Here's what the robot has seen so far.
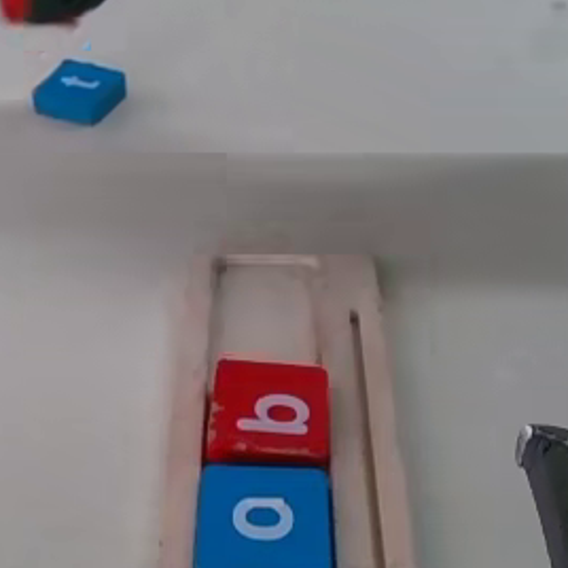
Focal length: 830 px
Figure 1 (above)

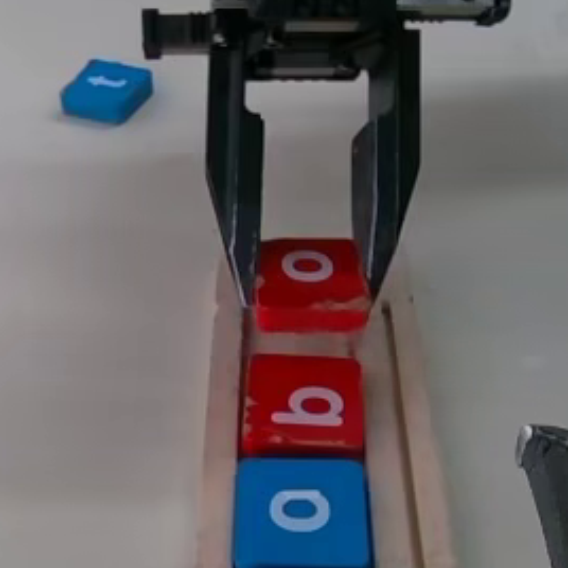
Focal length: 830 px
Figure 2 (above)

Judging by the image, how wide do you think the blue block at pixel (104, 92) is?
Close to 3.4 cm.

